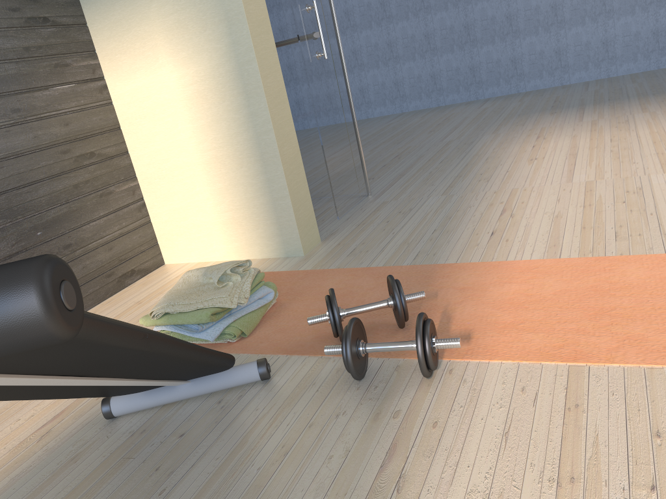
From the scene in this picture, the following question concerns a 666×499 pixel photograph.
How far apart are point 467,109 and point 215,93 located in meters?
4.57

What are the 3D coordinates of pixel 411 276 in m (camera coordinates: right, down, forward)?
(0.31, 0.11, 2.26)

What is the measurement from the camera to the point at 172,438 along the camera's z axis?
1548 mm

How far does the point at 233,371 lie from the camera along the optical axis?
1.70m

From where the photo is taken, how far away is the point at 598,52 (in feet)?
21.5

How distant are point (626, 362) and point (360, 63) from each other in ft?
22.5

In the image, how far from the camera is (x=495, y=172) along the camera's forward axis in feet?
11.6

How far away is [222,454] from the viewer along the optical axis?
1.44 meters

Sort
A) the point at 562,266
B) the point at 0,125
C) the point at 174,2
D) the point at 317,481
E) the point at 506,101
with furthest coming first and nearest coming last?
the point at 506,101 → the point at 174,2 → the point at 0,125 → the point at 562,266 → the point at 317,481

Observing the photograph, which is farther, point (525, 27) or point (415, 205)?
point (525, 27)

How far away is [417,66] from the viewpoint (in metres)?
7.43

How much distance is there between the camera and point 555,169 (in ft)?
10.9

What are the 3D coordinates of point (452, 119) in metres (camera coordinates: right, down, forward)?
(1.27, -1.39, 6.13)

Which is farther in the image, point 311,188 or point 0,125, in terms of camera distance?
point 311,188

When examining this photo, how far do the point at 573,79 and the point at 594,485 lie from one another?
21.7ft

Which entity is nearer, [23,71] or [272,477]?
[272,477]

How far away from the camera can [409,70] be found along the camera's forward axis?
7.48m

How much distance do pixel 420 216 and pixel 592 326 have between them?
146cm

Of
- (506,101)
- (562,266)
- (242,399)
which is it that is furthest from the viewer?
(506,101)

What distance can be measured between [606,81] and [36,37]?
5.83 meters

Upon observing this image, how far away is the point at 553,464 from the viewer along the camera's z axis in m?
1.17

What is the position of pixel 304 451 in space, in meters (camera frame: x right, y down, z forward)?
(-0.07, 0.48, 1.38)

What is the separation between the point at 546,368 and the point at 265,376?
0.78 metres
